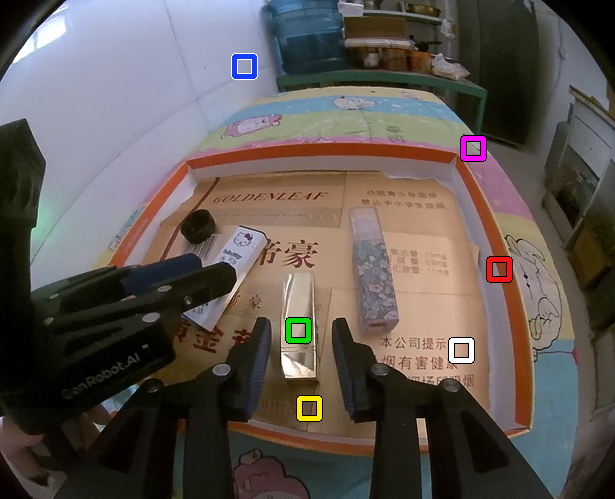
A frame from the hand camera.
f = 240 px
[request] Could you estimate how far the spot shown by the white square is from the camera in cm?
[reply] 10.9 cm or so.
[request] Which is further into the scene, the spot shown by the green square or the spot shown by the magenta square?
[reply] My answer is the spot shown by the magenta square.
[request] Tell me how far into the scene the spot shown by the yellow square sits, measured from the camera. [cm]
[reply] The spot shown by the yellow square sits about 10.7 cm away.
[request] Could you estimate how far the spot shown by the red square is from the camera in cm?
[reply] The spot shown by the red square sits about 11.2 cm away.
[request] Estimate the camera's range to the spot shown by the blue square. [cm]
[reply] It's roughly 49.0 cm from the lens.
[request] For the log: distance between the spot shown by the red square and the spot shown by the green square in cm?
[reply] Around 13.0 cm.
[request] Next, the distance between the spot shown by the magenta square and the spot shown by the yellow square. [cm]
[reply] Somewhere around 36.4 cm.
